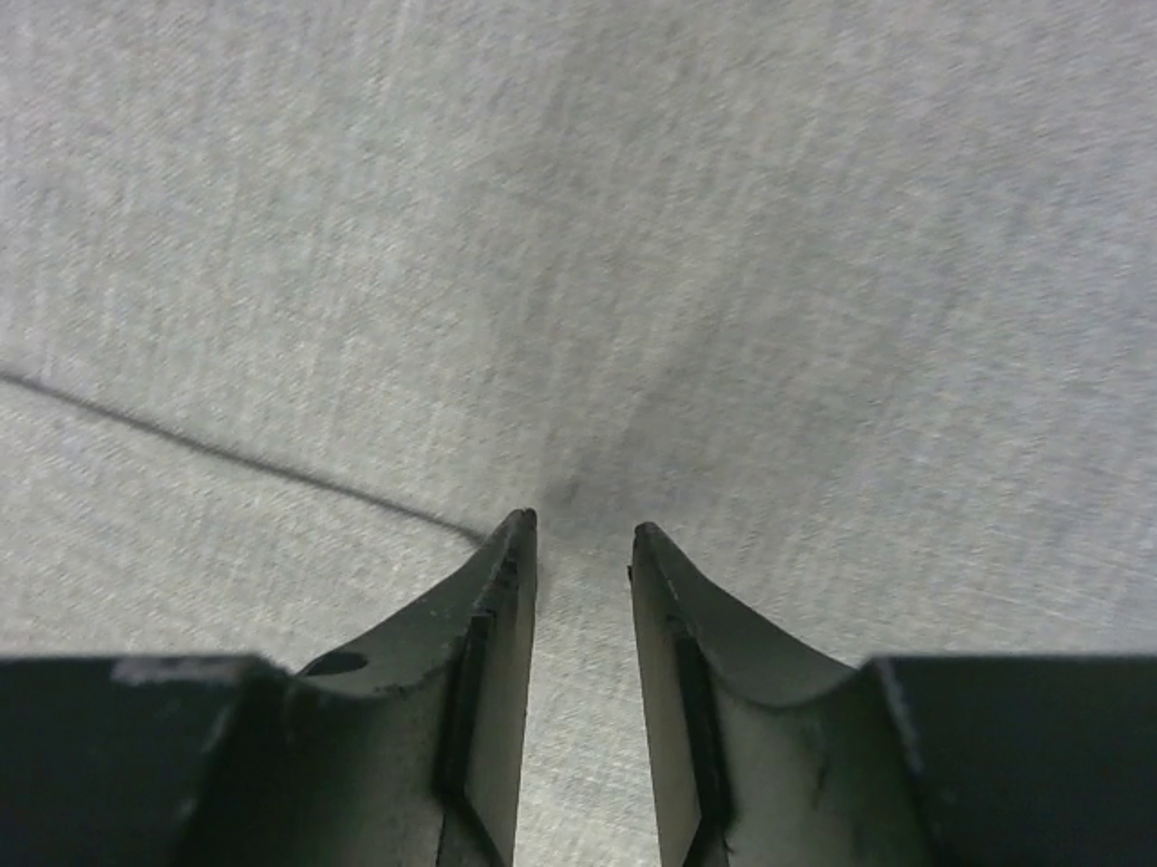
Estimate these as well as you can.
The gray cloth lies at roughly 14.4 centimetres from the camera.
